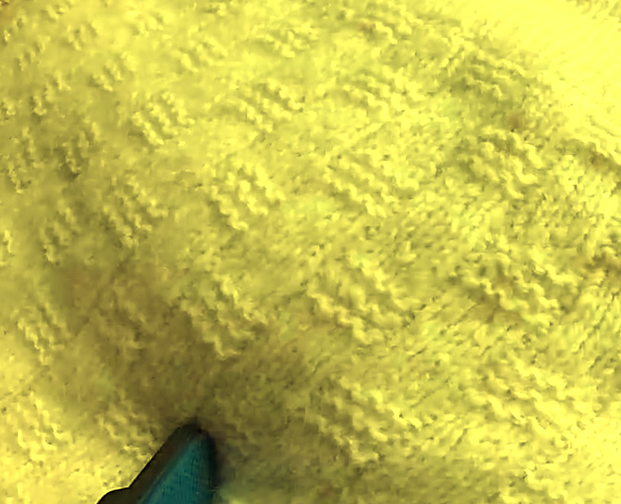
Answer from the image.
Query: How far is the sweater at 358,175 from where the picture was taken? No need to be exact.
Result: 0.12 m
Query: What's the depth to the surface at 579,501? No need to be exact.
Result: 0.09 m
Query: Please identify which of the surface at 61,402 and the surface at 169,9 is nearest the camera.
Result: The surface at 61,402
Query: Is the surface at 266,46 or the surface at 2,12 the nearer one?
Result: The surface at 266,46
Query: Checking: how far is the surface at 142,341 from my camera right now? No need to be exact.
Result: 0.13 m
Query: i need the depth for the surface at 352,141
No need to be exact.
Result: 0.13 m
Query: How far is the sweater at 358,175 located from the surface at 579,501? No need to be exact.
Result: 0.08 m
